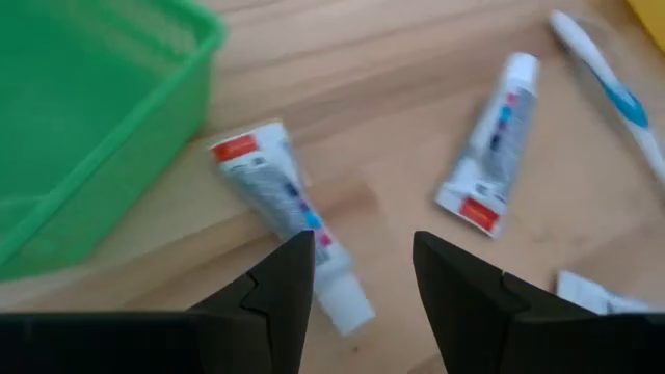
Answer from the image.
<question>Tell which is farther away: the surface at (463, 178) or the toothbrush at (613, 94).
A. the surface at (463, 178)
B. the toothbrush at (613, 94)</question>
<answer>B. the toothbrush at (613, 94)</answer>
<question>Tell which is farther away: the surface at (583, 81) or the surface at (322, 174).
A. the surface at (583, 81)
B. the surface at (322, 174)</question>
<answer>A. the surface at (583, 81)</answer>
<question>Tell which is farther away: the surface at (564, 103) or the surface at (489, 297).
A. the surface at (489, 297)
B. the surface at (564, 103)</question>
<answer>B. the surface at (564, 103)</answer>
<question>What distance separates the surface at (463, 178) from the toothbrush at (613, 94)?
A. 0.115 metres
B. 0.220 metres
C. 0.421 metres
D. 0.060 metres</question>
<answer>A. 0.115 metres</answer>
